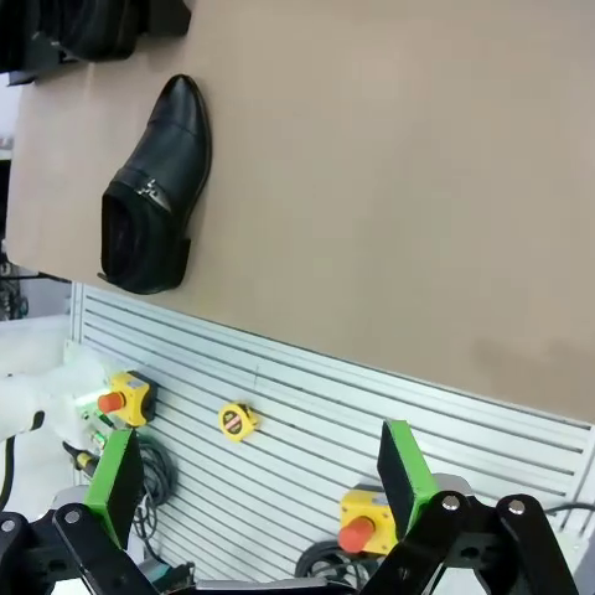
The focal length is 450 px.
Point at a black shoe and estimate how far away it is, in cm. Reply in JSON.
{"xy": [151, 195], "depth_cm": 48.6}
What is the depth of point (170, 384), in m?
0.805
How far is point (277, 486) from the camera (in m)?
0.683
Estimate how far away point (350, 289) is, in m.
0.436
